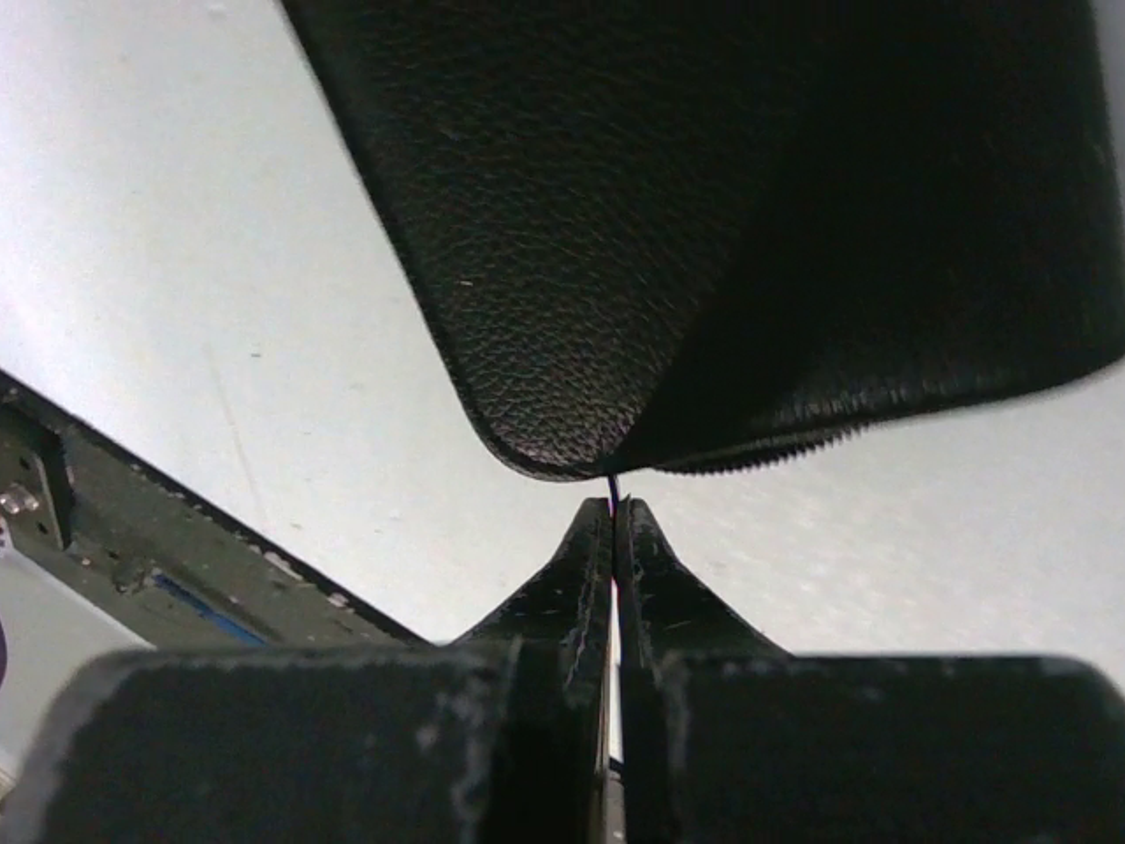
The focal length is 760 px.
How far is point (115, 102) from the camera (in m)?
0.19
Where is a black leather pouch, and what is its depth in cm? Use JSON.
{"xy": [751, 215], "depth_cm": 11.4}
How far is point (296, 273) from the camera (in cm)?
19.6
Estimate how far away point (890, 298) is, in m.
0.11
